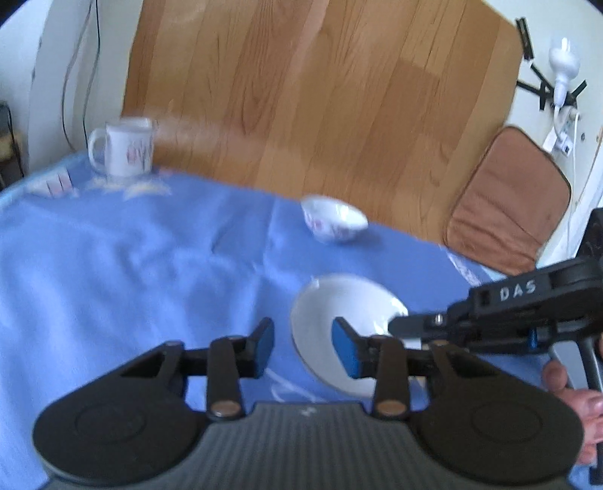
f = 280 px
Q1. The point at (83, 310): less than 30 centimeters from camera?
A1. yes

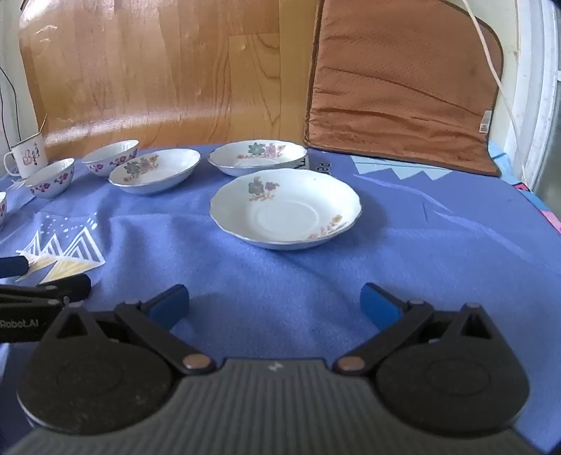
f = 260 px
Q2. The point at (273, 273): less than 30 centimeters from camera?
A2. yes

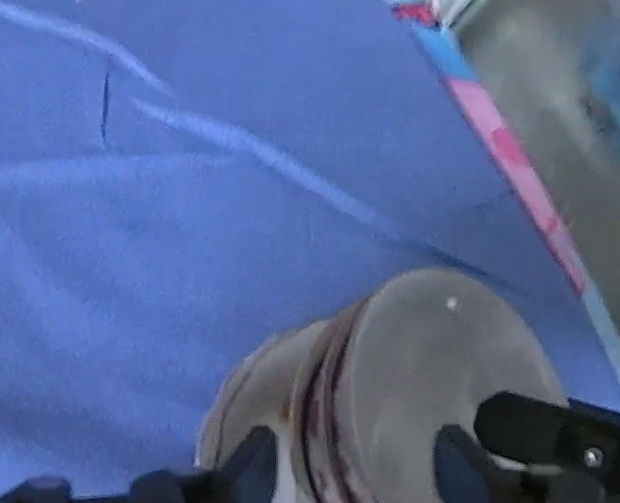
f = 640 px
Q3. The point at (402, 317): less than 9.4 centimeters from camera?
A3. no

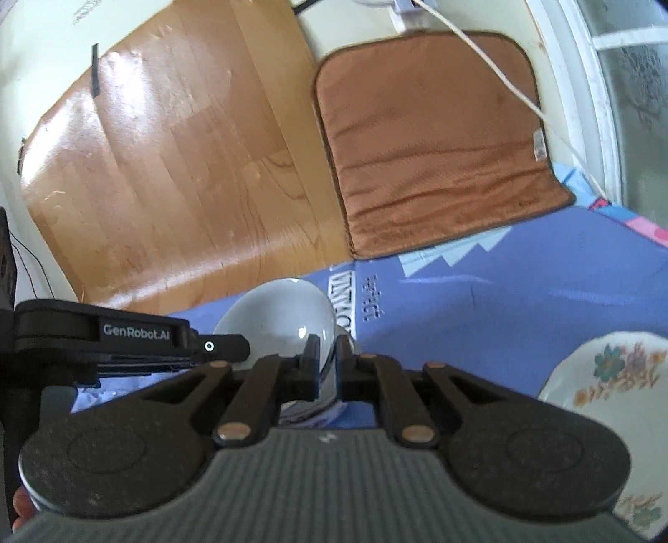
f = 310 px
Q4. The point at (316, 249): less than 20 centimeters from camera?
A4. no

